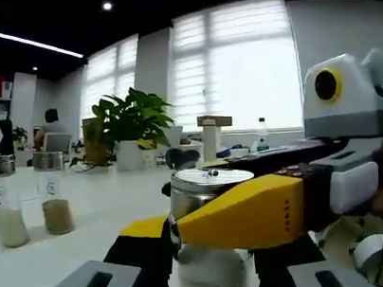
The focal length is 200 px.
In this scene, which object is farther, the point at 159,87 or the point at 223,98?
the point at 159,87

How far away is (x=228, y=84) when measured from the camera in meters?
2.29

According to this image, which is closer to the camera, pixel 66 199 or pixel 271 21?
pixel 66 199

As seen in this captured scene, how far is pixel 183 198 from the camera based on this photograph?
90mm

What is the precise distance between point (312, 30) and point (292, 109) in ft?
3.25

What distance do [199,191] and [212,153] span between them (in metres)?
0.95

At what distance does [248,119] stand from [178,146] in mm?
1384

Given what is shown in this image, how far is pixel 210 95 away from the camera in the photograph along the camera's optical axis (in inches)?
94.69

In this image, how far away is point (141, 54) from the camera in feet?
9.41

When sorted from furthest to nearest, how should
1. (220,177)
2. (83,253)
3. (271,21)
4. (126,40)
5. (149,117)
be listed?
(126,40) → (271,21) → (149,117) → (83,253) → (220,177)

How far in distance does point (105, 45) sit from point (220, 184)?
4172 mm

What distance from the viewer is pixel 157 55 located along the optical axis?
2.72m

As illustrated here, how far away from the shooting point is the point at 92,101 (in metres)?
3.56

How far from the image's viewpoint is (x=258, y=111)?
214.4 cm

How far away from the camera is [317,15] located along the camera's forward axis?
1.64m

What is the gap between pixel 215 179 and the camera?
92 millimetres

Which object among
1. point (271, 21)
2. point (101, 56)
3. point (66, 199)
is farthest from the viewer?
point (101, 56)

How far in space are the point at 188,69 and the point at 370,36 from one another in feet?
7.96

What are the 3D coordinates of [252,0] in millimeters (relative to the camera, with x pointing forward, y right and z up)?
(2048, 763, 1896)

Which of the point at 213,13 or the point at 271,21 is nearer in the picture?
the point at 271,21

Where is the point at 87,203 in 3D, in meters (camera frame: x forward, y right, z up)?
(0.397, -0.239, -0.138)

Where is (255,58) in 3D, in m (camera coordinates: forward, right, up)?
(2.113, 0.743, 1.009)

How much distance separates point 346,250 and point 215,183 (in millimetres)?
1518
